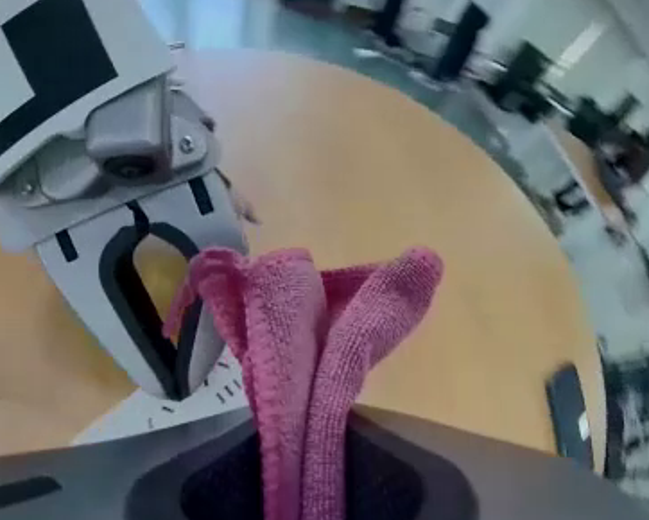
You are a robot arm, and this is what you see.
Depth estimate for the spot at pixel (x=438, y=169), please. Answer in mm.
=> about 378mm
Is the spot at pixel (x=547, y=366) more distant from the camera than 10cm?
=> yes
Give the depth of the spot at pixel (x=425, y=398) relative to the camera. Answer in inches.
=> about 8.9in
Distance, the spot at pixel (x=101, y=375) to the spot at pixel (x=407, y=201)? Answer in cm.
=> about 35.7cm
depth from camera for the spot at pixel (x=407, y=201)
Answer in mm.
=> about 327mm
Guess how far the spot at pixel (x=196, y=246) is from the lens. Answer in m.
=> about 0.123m
